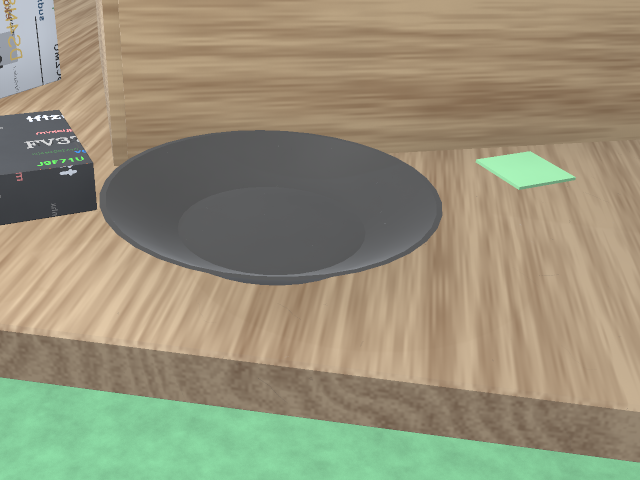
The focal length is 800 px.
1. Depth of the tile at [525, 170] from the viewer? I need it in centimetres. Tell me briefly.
Around 52.0 cm.
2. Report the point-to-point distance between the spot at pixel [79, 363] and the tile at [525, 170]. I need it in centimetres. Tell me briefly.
About 31.2 cm apart.
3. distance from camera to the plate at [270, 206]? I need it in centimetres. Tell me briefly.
Somewhere near 44.8 cm.
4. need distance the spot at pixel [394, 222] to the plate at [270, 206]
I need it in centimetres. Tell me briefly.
Somewhere around 7.2 cm.
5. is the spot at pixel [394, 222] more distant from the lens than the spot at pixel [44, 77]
no
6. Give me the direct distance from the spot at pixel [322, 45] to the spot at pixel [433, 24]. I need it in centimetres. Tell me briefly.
roughly 7.3 cm
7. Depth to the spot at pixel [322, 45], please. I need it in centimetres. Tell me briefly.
That's 48.9 cm.
